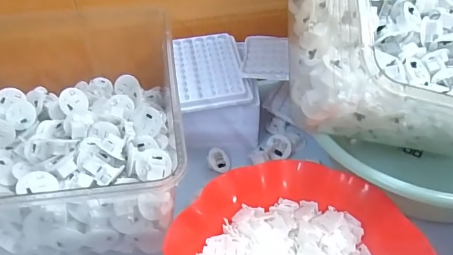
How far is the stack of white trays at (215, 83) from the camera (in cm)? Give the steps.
Edges: (215, 34), (214, 145)
Real size ≈ 14.8 cm
Size in the image = √((215 − 214)² + (145 − 34)²) = 111 px
Focal length ≈ 390 px
Distance = focal length × real size / size in the image = 390 × 14.8 / 111 = 52.0 cm
